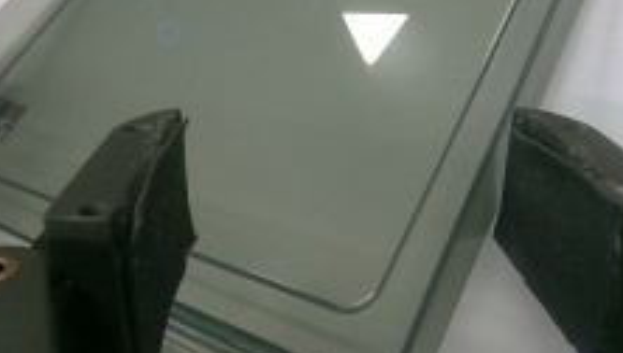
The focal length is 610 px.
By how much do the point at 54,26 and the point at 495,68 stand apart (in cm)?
18.0

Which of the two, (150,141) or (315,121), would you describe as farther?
(315,121)

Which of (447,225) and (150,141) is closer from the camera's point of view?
(150,141)

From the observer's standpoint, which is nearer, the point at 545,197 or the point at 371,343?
the point at 545,197

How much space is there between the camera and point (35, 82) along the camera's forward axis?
227 millimetres

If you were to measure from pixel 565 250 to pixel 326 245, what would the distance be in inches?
2.66

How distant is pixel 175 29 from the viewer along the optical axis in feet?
0.672

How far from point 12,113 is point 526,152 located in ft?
0.643

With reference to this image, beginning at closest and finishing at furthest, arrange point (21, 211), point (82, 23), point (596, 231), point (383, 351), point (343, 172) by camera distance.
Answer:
point (596, 231), point (383, 351), point (343, 172), point (21, 211), point (82, 23)

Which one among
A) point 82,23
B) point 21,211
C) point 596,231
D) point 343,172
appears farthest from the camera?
point 82,23

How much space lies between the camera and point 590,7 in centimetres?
13.7

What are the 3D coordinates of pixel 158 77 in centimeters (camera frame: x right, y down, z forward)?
(-5.0, -3.2, 19.7)

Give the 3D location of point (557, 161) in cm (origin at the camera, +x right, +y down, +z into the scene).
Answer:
(3.2, -0.2, 8.1)

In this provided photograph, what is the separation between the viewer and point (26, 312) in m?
0.060

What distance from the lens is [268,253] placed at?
0.146m

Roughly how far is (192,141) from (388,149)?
0.203ft

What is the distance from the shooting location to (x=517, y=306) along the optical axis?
117 millimetres

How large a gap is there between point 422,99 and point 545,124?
60 millimetres

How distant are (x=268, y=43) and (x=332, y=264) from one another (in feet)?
0.249

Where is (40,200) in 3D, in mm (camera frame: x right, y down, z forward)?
(-83, 7, 186)

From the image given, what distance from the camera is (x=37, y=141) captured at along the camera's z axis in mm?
204

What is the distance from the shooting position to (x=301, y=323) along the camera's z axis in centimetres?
13.4

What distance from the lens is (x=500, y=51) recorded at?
0.467 ft
